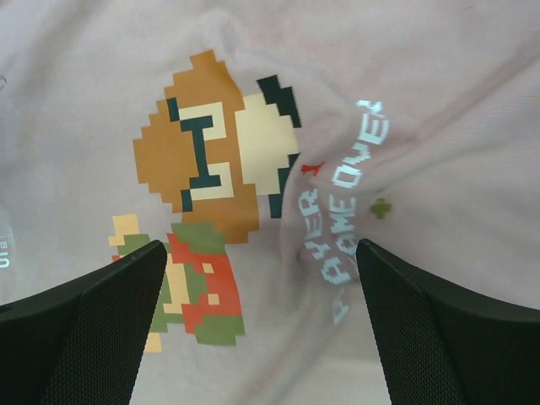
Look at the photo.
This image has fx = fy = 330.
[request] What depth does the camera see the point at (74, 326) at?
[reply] 8.2 cm.
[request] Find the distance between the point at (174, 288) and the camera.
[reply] 21.6 cm.
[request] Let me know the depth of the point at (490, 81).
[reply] 15.0 cm.
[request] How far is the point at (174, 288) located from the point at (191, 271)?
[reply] 1.9 cm.
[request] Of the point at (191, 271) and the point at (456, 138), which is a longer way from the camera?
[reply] The point at (191, 271).
